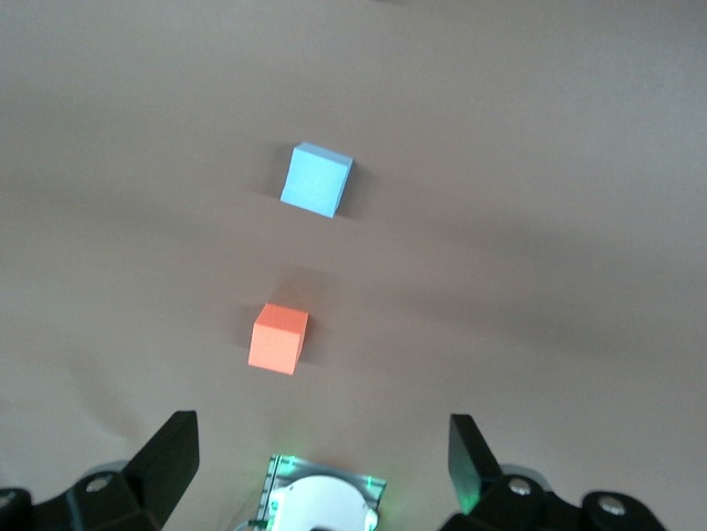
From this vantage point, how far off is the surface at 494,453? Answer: 66.1 cm
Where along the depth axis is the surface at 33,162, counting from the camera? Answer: 53.4 cm
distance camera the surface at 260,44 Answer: 46.8 cm
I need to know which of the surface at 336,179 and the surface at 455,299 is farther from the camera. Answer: the surface at 455,299
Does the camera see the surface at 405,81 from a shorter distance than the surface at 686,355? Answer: yes
